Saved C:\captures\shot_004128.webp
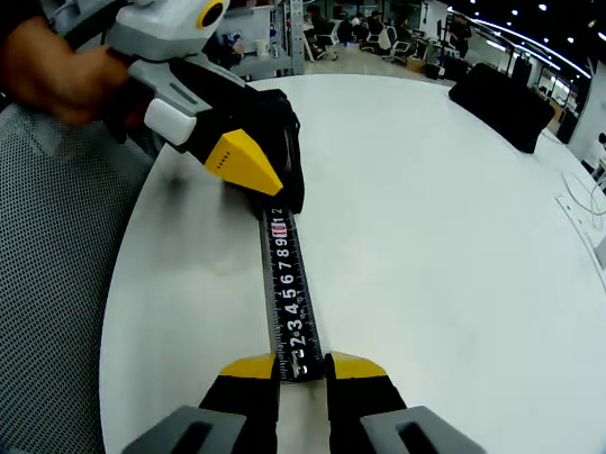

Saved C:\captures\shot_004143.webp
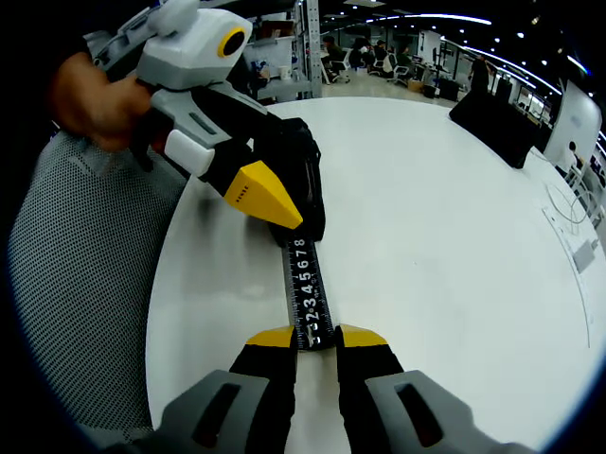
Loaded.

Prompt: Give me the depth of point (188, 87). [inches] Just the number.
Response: 4.1

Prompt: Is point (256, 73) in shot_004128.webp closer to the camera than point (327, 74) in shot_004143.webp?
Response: yes

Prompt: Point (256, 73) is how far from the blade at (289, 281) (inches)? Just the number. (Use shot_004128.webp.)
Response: 38.4

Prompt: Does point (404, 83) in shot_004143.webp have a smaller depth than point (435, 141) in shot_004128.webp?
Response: no

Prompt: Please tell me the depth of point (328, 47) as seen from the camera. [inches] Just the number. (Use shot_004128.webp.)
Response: 133.1

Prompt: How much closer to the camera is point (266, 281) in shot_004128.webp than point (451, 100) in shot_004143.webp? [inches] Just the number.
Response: 110.3

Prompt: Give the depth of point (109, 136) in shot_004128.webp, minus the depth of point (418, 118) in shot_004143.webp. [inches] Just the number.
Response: -5.4

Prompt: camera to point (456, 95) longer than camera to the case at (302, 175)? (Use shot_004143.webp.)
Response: yes

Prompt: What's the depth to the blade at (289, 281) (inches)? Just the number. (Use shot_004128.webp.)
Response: 5.5

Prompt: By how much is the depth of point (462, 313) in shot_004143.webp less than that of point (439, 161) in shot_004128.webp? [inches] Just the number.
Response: 5.0

